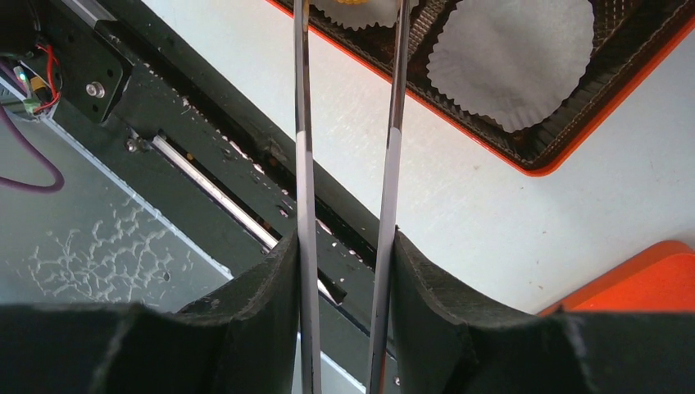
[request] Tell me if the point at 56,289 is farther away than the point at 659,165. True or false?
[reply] True
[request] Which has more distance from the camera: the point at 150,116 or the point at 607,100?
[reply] The point at 150,116, I'd say.
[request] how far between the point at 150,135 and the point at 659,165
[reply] The distance is about 400 mm.
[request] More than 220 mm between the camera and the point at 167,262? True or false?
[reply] True
